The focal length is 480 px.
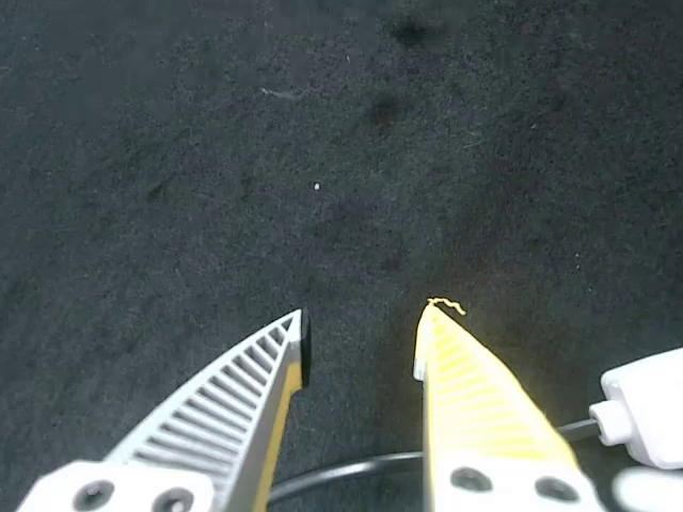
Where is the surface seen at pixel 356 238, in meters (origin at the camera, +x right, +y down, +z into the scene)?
(0.010, -0.004, 0.182)

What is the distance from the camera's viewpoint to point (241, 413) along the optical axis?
0.092 meters

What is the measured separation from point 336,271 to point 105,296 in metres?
0.091

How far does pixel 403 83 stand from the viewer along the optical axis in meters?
0.196

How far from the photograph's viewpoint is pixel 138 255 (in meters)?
0.192

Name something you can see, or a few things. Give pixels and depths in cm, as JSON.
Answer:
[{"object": "black tablecloth", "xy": [213, 160], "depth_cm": 19.9}]

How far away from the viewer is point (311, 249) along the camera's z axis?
0.600 feet

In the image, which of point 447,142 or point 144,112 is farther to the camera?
point 144,112

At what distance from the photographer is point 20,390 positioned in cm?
18.4

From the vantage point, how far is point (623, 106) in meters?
0.181

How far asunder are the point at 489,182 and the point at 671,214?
6.2 centimetres

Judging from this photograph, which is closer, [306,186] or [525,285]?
[525,285]

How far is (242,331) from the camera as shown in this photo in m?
0.178

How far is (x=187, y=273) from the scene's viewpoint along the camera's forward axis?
187 mm

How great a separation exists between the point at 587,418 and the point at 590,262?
0.169 ft

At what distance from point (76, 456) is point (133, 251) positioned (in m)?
0.077

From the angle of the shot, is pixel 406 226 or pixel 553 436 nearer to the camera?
pixel 553 436

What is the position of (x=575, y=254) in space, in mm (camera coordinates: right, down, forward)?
(85, 2, 169)
